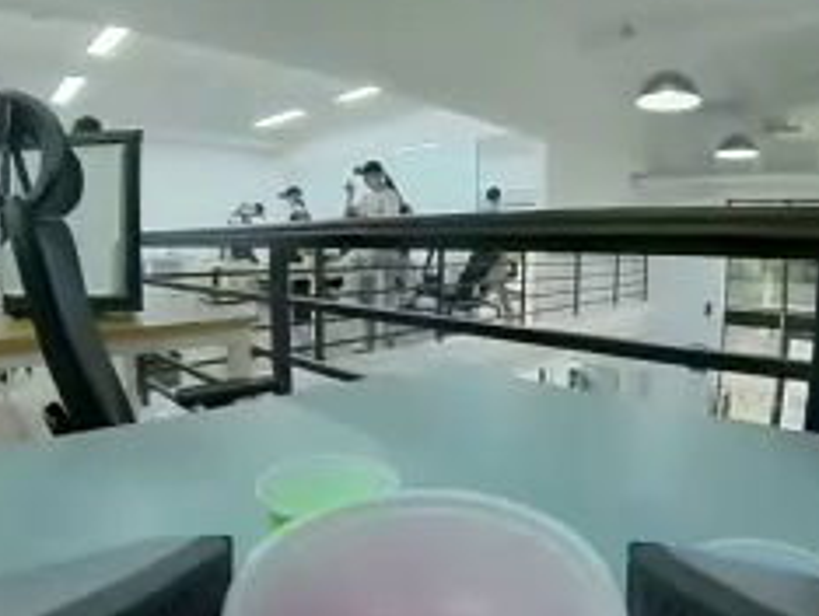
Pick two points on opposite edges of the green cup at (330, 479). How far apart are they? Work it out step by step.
Real size ~ 7.0 cm
Endpoints: (259, 503), (383, 463)
Apparent size = sqrt((383 - 259)**2 + (503 - 463)**2) = 130 px
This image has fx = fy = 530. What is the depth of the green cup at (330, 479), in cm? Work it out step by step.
Depth = focal length * real size / apparent size = 530 * 7.0 / 130 = 28.5 cm
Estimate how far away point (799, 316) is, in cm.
634.6
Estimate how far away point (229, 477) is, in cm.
45.9
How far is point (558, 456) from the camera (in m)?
0.518
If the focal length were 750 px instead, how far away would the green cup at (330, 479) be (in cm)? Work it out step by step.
Depth = focal length * real size / apparent size = 750 * 7.0 / 130 = 40.4 cm
